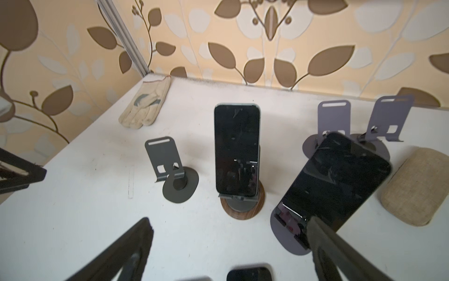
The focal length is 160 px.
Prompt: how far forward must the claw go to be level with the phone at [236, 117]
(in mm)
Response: To be level with the phone at [236, 117], the gripper must still advance 159 mm.

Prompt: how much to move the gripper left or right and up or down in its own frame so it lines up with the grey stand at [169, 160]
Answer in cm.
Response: To line the gripper up with the grey stand at [169, 160] in its own frame, it should move 12.1 cm to the left and 9.2 cm down.

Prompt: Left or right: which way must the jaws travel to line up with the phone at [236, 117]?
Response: With respect to the fingers, the phone at [236, 117] is located on the right.

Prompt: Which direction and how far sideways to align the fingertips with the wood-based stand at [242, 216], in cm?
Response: Lining my fingers up with the wood-based stand at [242, 216] takes a sideways move of 2.6 cm to the right.

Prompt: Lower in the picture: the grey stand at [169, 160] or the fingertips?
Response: The fingertips are lower in the picture.

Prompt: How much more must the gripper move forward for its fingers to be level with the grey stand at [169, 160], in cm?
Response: The approach depth from the fingertips to the grey stand at [169, 160] is about 20.1 cm.

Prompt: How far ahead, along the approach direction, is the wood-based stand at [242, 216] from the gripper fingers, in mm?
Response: Ignoring sideways offset, the wood-based stand at [242, 216] is ahead of the fingertips along the gripper's pointing direction by 149 mm.

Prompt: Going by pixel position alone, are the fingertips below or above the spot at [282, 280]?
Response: The fingertips appear above the spot at [282, 280] in the image.

